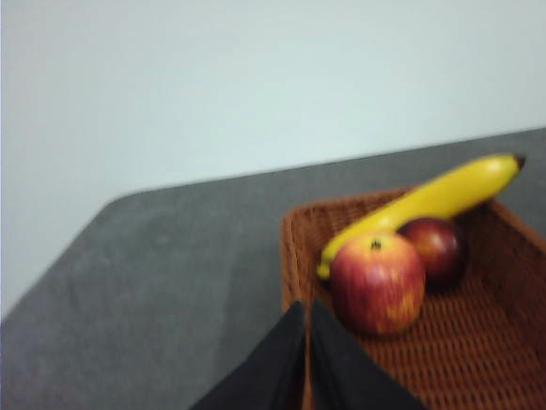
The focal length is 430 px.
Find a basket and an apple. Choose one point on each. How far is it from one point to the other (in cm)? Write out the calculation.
Basket: pixel (500, 354), depth ≈ 28.8 cm
Apple: pixel (377, 271), depth ≈ 28.8 cm
Gap across the image ≈ 10.0 cm
Depth gap = 28.8 − 28.8 = 0.0 cm
Straight-line distance = √(gap across the image² + depth gap²) = √(10.0² + 0.0²) = 10.0 cm
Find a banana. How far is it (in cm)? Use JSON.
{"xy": [471, 183], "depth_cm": 36.1}
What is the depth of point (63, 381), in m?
0.330
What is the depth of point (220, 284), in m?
0.425
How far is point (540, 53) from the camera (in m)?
0.688
